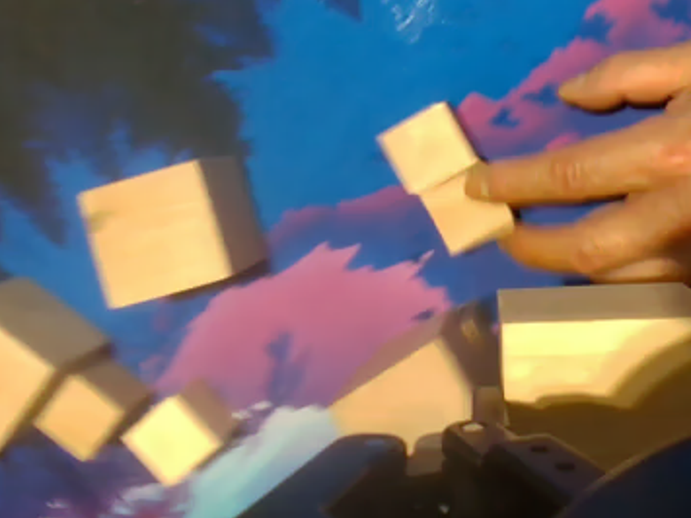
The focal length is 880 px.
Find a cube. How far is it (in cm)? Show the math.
Location: (174, 234)
Edge pixels: (92, 253), (254, 207)
Span in the image = sqrt((254 - 92)**2 + (253 - 207)**2) = 168 px
True span ~ 6.9 cm
Distance = focal length * true span / span in the image = 880 * 6.9 / 168 = 36.1 cm
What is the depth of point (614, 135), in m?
0.30
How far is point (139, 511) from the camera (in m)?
0.41
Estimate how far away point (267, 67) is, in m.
0.39
